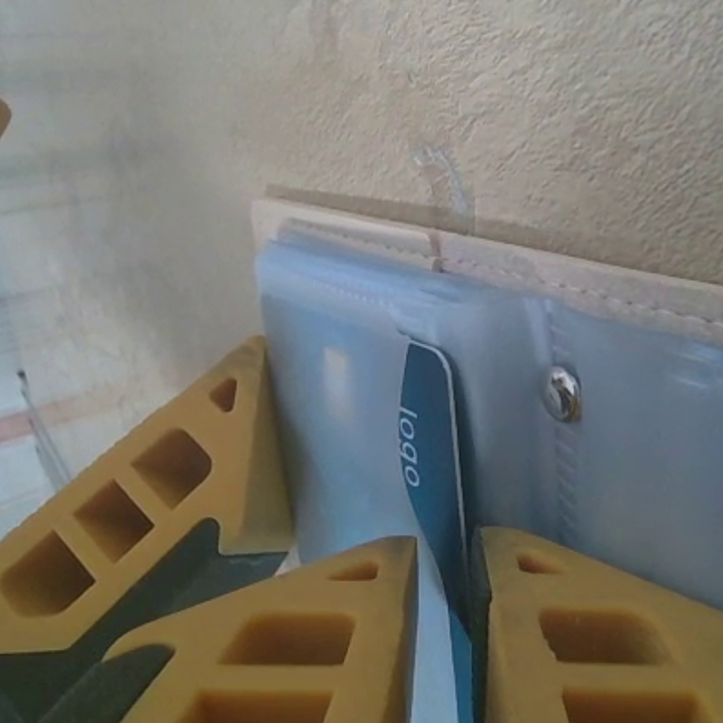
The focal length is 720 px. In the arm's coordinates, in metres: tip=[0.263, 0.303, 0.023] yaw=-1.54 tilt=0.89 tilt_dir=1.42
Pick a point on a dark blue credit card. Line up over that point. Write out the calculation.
Dark blue credit card: pixel (436, 447)
Where the gripper would land: (475, 551)
Offset right in the image ≈ -0.009 m
Offset up in the image ≈ 0.012 m
Image right, in the arm's axes = (cos(yaw), sin(yaw)) = (cos(-1.54), sin(-1.54)) = (0.031, -1.000)
Image up, in the arm's axes = (-sin(yaw), cos(yaw)) = (1.000, 0.031)
Move = offset right * image right + offset up * image up = -0.009 * (0.031, -1.000) + 0.012 * (1.000, 0.031) = (0.012, 0.009) m
New position = tip + move = (0.263, 0.303) + (0.012, 0.009) = (0.275, 0.312) m
Length of the move = sqrt(0.012^2 + 0.009^2) = 0.015 m
Lined up before moving (within 0.02 m)? 0.015 < 0.02, so yes
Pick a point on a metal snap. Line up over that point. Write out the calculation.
Metal snap: pixel (558, 394)
Where the gripper would land: (475, 551)
Offset right in the image ≈ 0.007 m
Offset up in the image ≈ 0.024 m
Image right, in the arm's axes = (cos(yaw), sin(yaw)) = (cos(-1.54), sin(-1.54)) = (0.031, -1.000)
Image up, in the arm's axes = (-sin(yaw), cos(yaw)) = (1.000, 0.031)
Move = offset right * image right + offset up * image up = 0.007 * (0.031, -1.000) + 0.024 * (1.000, 0.031) = (0.024, -0.006) m
New position = tip + move = (0.263, 0.303) + (0.024, -0.006) = (0.287, 0.297) m
Length of the move = sqrt(0.024^2 + (-0.006)^2) = 0.025 m
Lined up before moving (within 0.02 m)? 0.025 >= 0.02, so no
